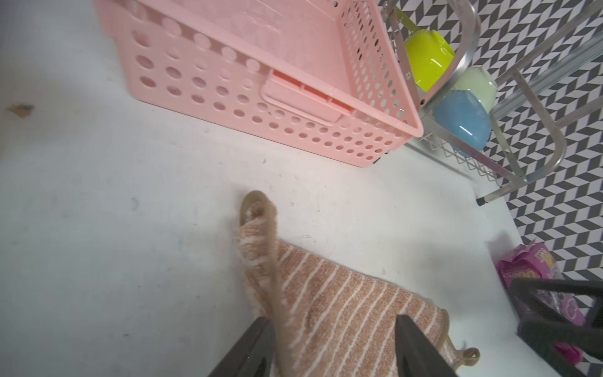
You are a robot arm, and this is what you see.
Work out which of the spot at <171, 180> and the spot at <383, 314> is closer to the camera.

spot at <171, 180>

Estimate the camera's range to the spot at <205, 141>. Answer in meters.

0.183

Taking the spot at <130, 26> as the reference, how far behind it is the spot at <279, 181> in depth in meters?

0.094

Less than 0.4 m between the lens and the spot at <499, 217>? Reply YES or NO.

NO.

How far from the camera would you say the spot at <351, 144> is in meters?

0.236

